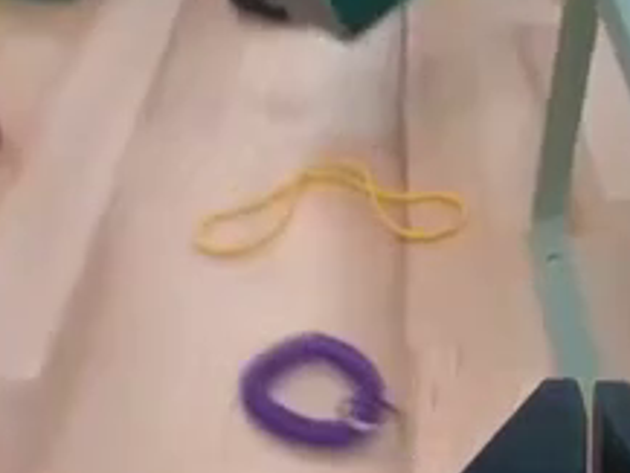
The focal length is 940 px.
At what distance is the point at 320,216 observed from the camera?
438mm

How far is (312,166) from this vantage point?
468mm

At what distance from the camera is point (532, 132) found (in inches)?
18.81

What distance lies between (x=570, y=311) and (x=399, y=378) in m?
0.078

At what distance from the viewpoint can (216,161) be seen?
1.568 feet

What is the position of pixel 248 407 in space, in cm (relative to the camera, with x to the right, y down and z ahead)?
(-2.3, 6.3, 35.5)

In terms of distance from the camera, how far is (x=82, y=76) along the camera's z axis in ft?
1.791

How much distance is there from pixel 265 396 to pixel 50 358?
88 mm

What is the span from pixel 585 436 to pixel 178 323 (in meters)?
0.321

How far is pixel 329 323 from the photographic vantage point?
15.20 inches

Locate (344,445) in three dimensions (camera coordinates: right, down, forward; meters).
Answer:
(0.011, 0.075, 0.339)

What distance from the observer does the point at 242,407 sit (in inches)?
14.08

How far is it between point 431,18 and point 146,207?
223 mm

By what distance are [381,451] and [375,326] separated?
6.2 centimetres

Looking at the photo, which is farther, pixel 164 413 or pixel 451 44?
pixel 451 44

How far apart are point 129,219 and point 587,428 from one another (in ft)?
1.243

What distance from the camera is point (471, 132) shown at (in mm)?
482

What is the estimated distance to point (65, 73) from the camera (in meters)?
0.549

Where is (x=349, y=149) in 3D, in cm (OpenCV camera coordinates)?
(1.9, -4.3, 47.6)
